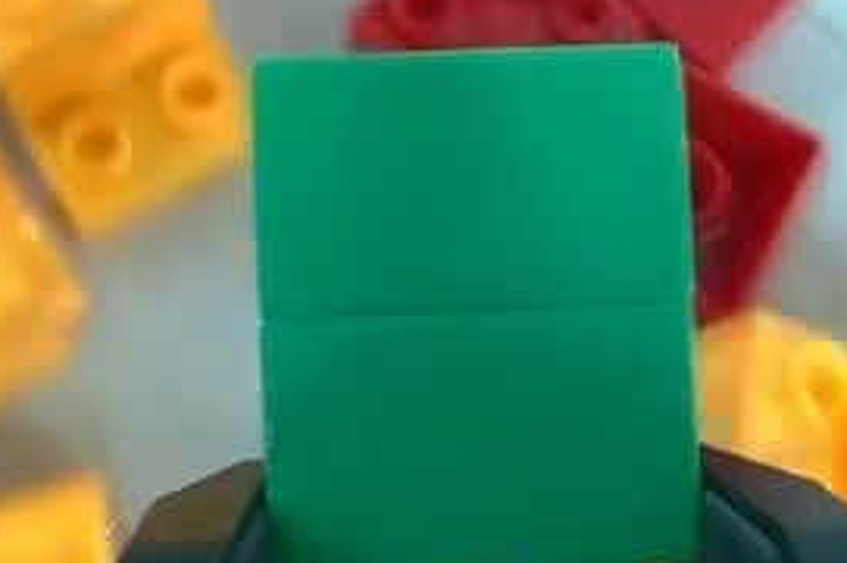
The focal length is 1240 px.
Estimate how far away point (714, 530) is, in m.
0.088
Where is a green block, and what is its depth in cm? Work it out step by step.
Location: (464, 439)
Edges: (268, 452), (696, 436)
Span in the image = sqrt((696 - 268)^2 + (452 - 436)^2) = 428 px
Actual span ≈ 3.1 cm
Distance from the camera = focal length * actual span / span in the image = 1240 * 3.1 / 428 = 9.0 cm
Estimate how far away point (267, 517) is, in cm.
9.0
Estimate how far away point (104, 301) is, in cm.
17.2
